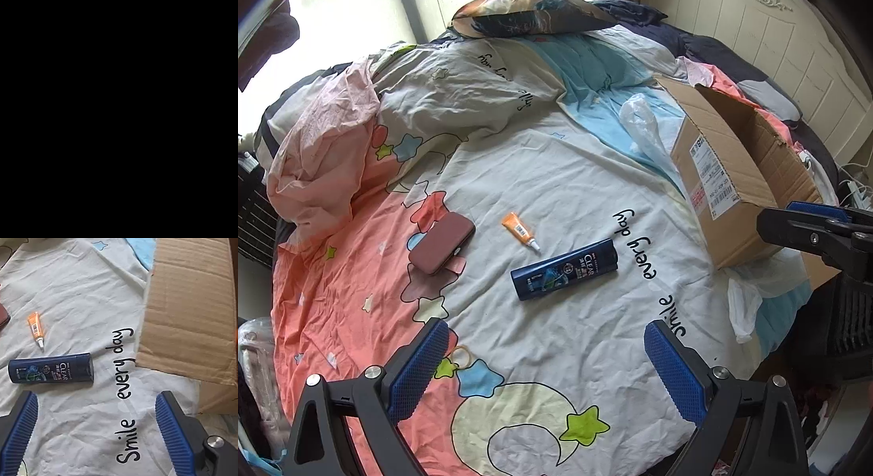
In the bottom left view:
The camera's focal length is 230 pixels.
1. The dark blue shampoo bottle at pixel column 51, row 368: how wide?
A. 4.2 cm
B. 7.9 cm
A
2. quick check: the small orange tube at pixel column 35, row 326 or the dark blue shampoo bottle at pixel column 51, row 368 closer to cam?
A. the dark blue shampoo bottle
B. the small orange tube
A
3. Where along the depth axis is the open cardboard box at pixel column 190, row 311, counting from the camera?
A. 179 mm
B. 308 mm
A
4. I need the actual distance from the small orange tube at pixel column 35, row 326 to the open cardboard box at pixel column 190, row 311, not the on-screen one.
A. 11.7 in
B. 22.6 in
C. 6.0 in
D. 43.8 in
A
